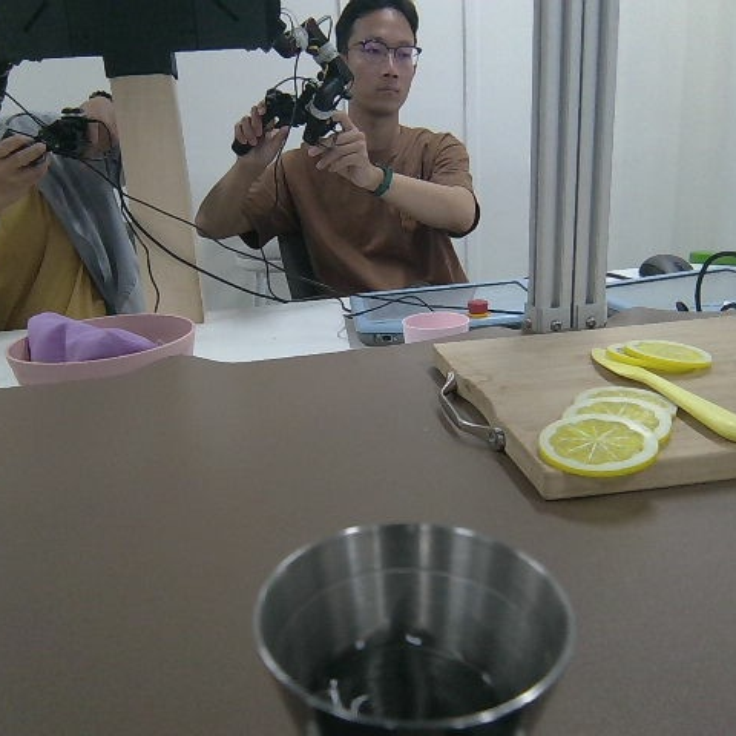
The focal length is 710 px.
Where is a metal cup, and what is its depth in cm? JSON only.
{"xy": [427, 629], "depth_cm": 23.3}
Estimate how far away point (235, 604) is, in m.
0.298
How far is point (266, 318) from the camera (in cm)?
119.7
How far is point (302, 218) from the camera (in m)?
1.574
